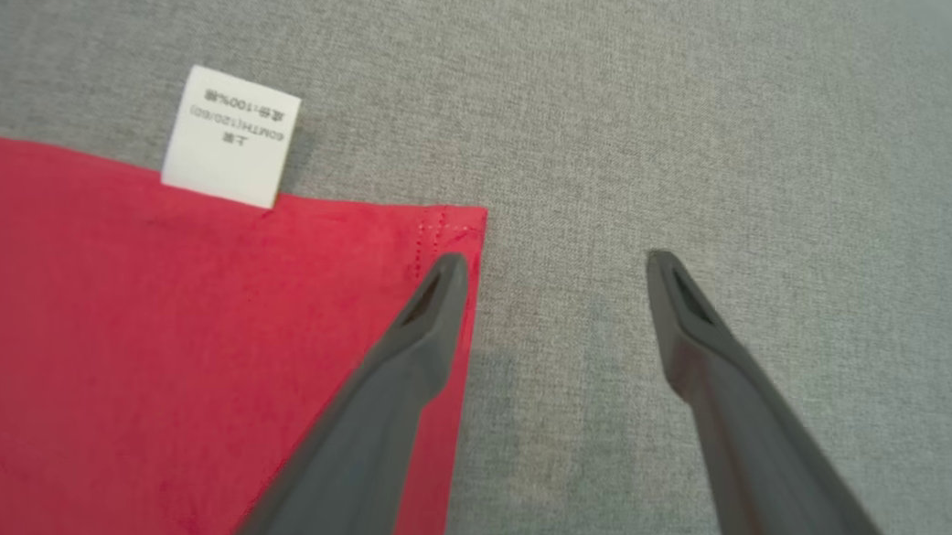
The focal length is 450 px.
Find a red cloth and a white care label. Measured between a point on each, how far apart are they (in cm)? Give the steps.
Red cloth: at (176, 313), depth ≈ 11.5 cm
White care label: at (236, 116), depth ≈ 11.6 cm
Gap across the image ≈ 5.4 cm
Depth gap = 11.6 - 11.5 = 0.1 cm
Total distance = √(gap across the image² + depth gap²) = √(5.4² + 0.1²) = 5.4 cm
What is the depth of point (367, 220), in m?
0.133
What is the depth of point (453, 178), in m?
0.149
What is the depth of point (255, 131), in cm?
11.8
